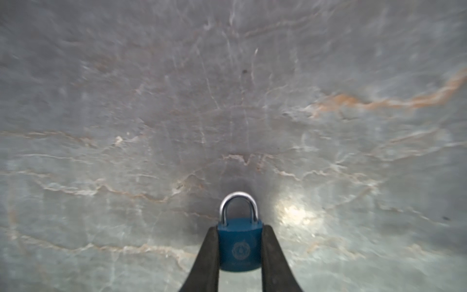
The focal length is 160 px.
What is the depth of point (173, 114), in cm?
9.5
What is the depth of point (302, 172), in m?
0.101
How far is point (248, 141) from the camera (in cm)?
9.8
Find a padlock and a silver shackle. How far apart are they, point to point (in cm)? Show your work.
Padlock: at (239, 231), depth ≈ 8.6 cm
Silver shackle: at (242, 195), depth ≈ 10.3 cm
Difference across the image ≈ 1.3 cm
Depth difference = 10.3 - 8.6 = 1.7 cm
Straight-line distance = sqrt(difference across the image^2 + depth difference^2) = sqrt(1.3^2 + 1.7^2) = 2.1 cm
